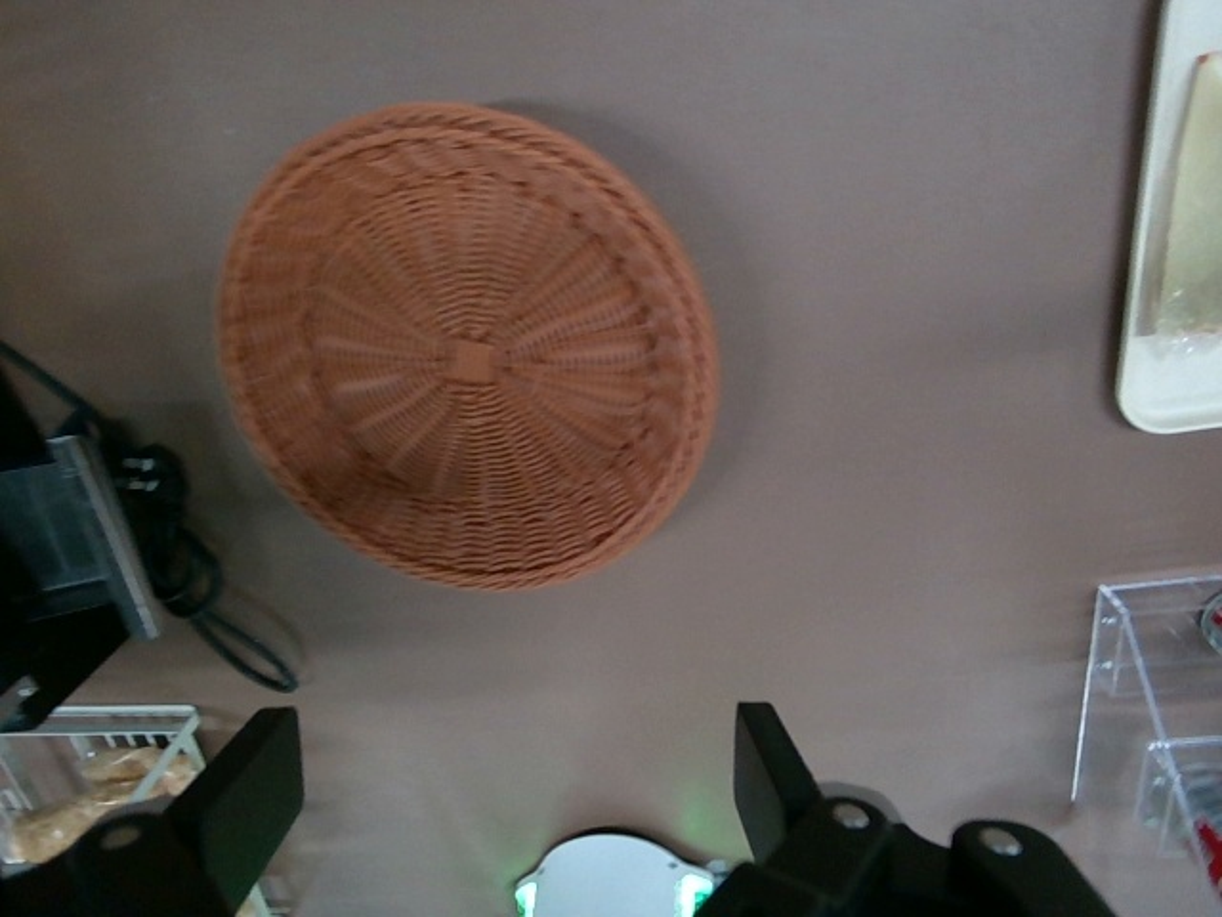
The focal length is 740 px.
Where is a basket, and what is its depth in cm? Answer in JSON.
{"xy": [468, 352], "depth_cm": 46.1}
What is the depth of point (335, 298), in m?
0.454
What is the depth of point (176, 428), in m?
0.519
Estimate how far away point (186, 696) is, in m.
0.639
